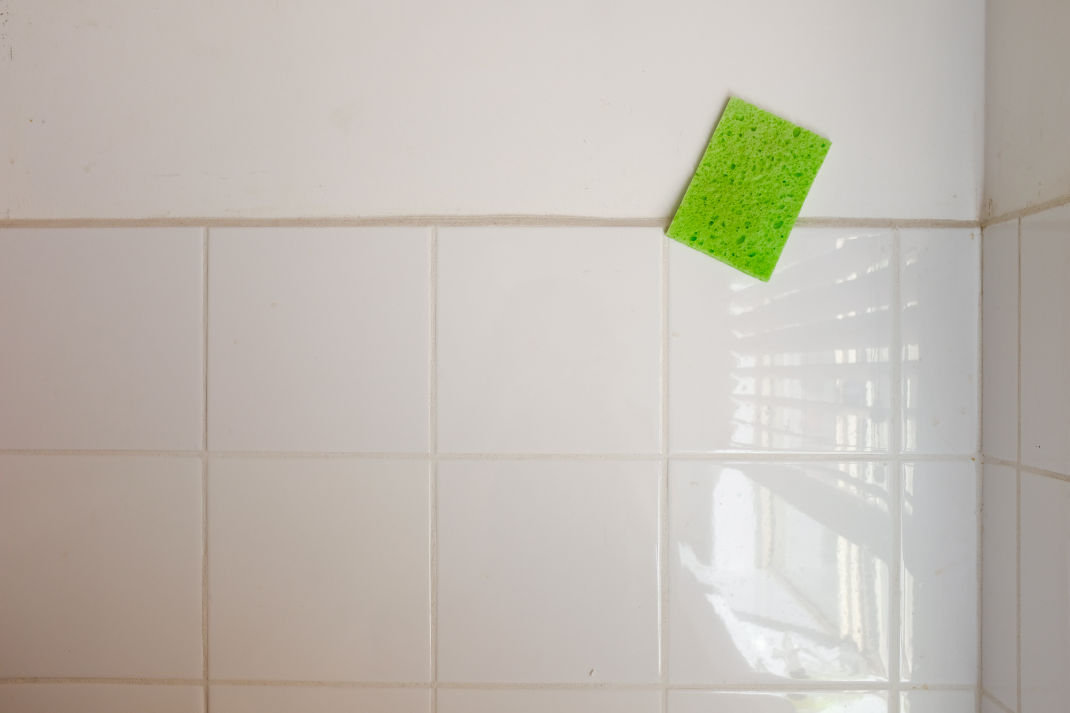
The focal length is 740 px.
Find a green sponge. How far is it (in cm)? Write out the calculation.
Location: (748, 190)
Edge pixels: (718, 258), (782, 119)
Size in the image = √((782 - 718)² + (258 - 119)²) = 153 px
Physical size ≈ 10.1 cm
Depth = focal length · physical size / size in the image = 740 · 10.1 / 153 = 48.8 cm
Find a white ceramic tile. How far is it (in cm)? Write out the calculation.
Location: (1000, 583)
Edge pixels: (998, 466), (1007, 705)
Size in the image = √((1007 - 998)² + (705 - 466)²) = 239 px
Physical size ≈ 15.3 cm
Depth = focal length · physical size / size in the image = 740 · 15.3 / 239 = 47.4 cm
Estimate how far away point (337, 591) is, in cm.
49.2
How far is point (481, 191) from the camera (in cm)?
49.6
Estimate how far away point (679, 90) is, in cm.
49.3
